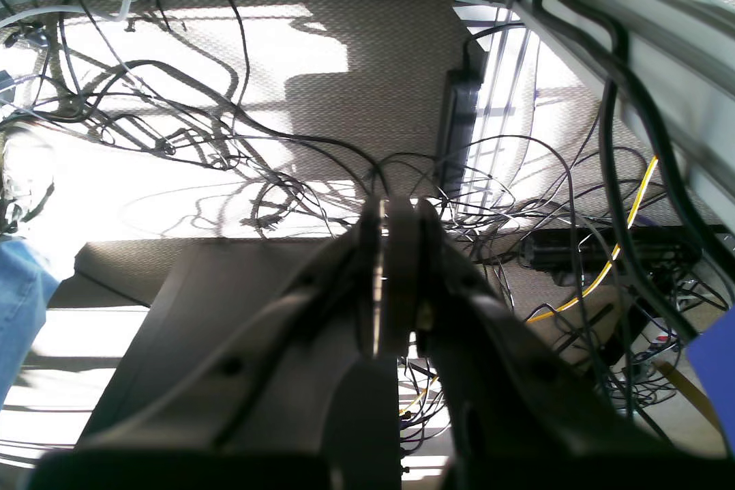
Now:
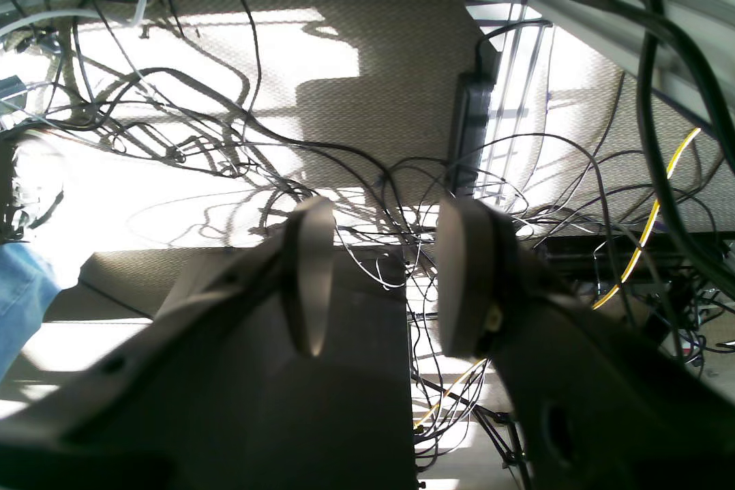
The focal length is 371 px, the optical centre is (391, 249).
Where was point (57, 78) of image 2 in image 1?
[44, 71]
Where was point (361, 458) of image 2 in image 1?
[349, 445]
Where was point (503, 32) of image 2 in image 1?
[490, 33]
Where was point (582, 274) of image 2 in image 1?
[567, 265]
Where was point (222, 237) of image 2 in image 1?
[214, 227]
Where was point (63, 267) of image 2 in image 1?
[60, 260]
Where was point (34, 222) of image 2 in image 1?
[27, 215]
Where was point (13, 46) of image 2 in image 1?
[2, 41]
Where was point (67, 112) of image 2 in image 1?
[55, 103]
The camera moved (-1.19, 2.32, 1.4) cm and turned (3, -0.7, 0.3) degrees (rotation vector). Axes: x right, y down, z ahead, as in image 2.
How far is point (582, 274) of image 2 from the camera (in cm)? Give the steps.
Match in image 1: (567, 265)
Lens distortion: small
With the camera's turn undone = (567, 265) rotated by (-3, 0.7, -0.3) degrees = (573, 284)
Parallax in y = 284 - 274 = 10 px
Pixels from centre = 284 - 249 = 35 px
Depth = (focal length * move down - pixels from centre * move ahead) / parallax = (371 * 2.32 - 35 * 1.4) / 10 = (860.72 - 49) / 10 = 811.72 / 10 = 81.2 cm
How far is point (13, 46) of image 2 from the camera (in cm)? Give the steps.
Match in image 1: (2, 41)
Lens distortion: too large to triangulate
Depth by eye: about 53.1 cm
